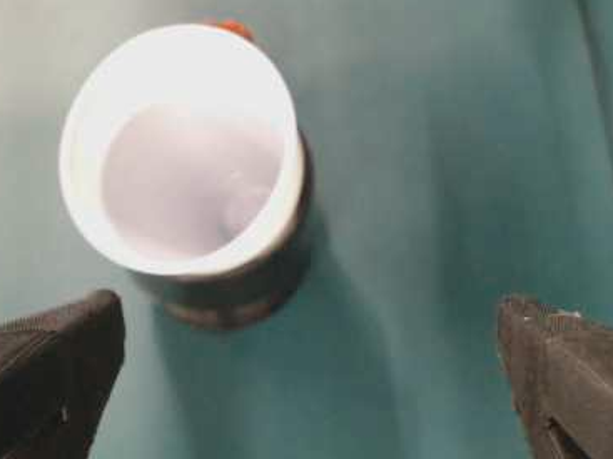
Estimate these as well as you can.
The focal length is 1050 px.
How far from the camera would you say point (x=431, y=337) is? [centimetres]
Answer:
38.6
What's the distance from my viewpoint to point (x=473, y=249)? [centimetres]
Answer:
40.0
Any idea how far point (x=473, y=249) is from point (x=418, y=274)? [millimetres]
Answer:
24
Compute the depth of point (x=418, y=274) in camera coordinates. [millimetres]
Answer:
396
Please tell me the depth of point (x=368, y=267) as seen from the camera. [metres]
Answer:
0.398
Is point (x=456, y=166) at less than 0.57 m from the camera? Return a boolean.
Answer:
True
